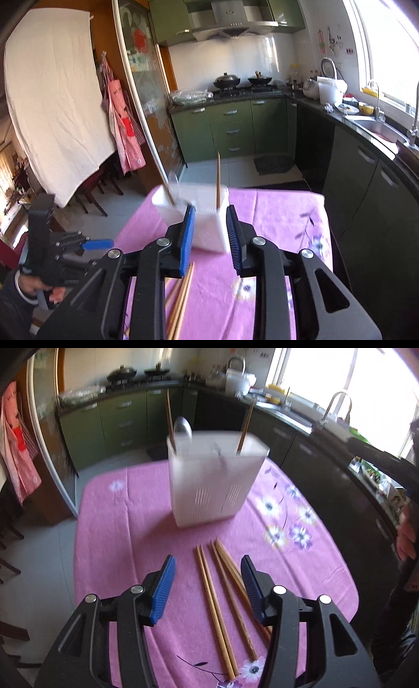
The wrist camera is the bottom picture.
**The white utensil holder at (212,479) or the tabletop at (110,531): which one is nearer the camera?**
white utensil holder

**Does the point at (160,578) or the loose chopsticks at (217,604) sit farther from the camera?**
loose chopsticks at (217,604)

**What's the distance to the metal spoon at (182,426) from the camera position, in centimetres? Roughly is fine. Digits only.**
20

**For the log: distance between the metal spoon at (182,426) and the tabletop at (110,531), in centimetres? Roughly is fine. Digits only.**
23

**What's the depth to the point at (206,396), in centimetres? Roughly is fine. Digits only.**
108

**farther from camera: the point at (159,588) than the point at (239,584)?**
no

